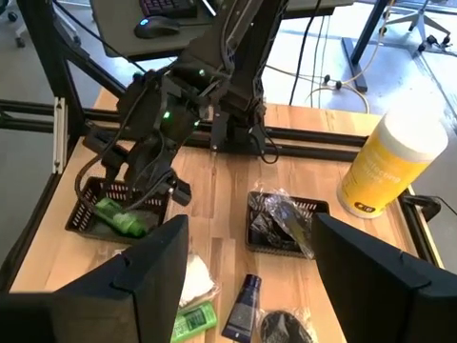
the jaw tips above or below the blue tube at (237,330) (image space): above
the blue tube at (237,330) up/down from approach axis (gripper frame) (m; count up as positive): -0.34
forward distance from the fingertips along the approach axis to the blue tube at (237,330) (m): 0.27
